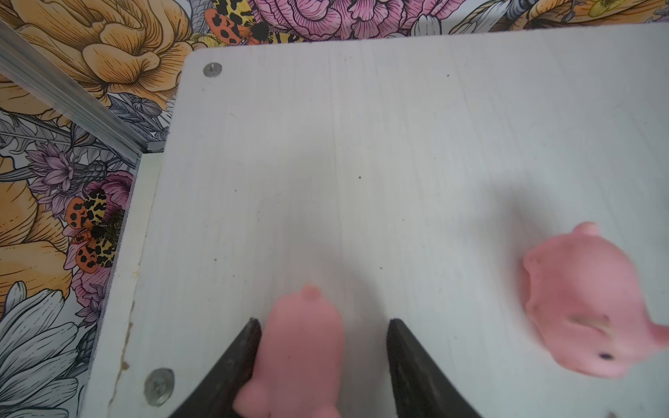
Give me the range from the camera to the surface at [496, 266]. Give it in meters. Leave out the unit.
0.107
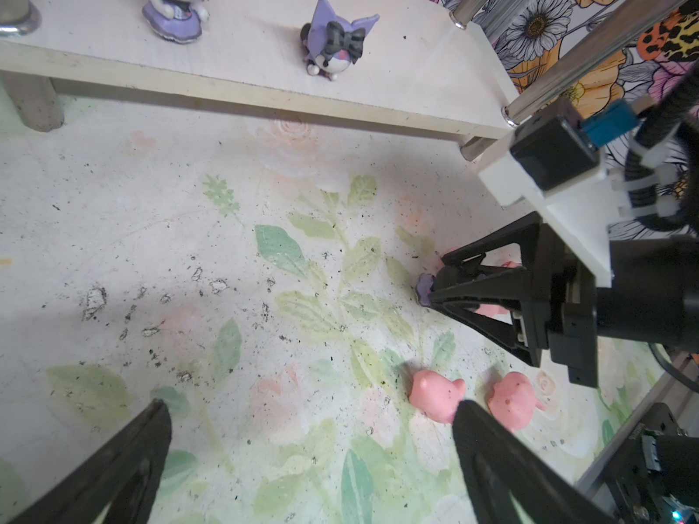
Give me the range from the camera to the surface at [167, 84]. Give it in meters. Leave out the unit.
0.161
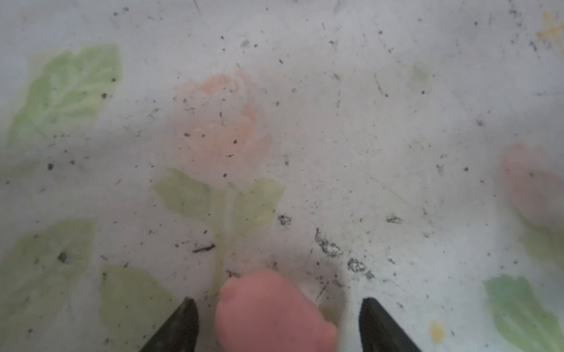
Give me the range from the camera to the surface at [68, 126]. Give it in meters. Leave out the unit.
0.102
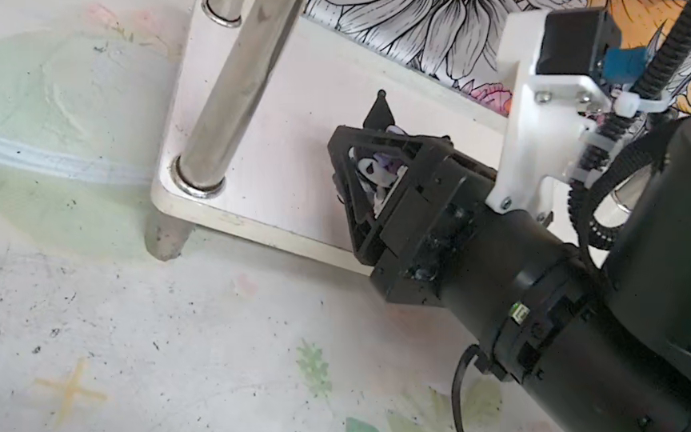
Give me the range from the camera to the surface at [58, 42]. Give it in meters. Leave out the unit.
0.386
